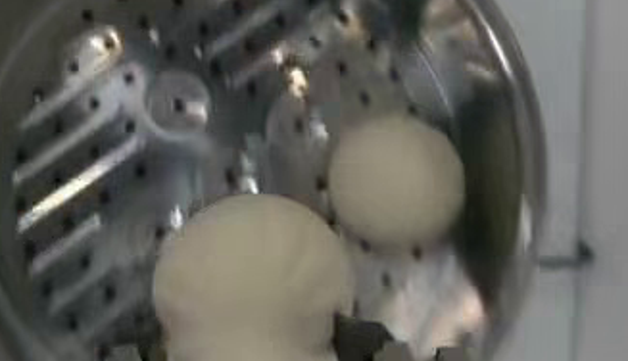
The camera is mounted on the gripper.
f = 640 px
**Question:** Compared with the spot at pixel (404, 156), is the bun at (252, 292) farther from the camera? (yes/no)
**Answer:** no

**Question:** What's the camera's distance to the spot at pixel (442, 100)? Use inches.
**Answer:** 14.9 in

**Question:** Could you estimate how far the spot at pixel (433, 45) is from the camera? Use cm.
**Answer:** 37.2 cm

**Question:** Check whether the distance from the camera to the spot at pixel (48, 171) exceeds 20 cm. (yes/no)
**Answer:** yes

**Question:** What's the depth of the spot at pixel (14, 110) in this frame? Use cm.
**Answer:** 33.5 cm

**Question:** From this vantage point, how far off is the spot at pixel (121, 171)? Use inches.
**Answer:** 13.6 in

